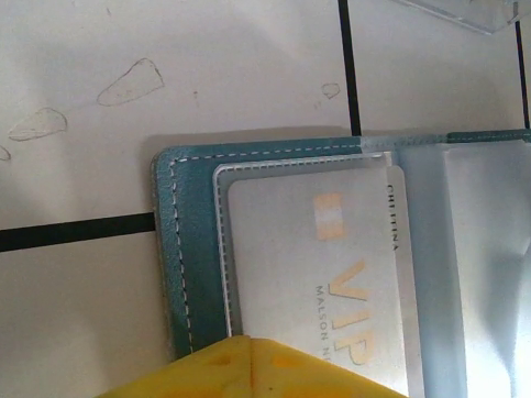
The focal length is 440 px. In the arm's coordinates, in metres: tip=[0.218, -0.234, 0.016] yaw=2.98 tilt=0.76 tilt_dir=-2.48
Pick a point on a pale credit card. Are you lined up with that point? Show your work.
Pale credit card: at (324, 266)
Where the gripper would land if lowered straight down: (225, 351)
Offset right in the picture ≈ 0.022 m
Offset up in the picture ≈ 0.019 m
Picture right, in the arm's axes = (cos(yaw), sin(yaw)) = (cos(2.98), sin(2.98)) = (-0.987, 0.161)
Picture up, in the arm's axes = (-sin(yaw), cos(yaw)) = (-0.161, -0.987)
Move = offset right * picture right + offset up * picture up = 0.022 * (-0.987, 0.161) + 0.019 * (-0.161, -0.987) = (-0.025, -0.015) m
Target = tip + move = (0.218, -0.234) + (-0.025, -0.015) = (0.193, -0.249) m
Distance to move = sqrt((-0.025)^2 + (-0.015)^2) = 0.029 m
Lined up (within 0.02 m)? 0.029 >= 0.02, so no
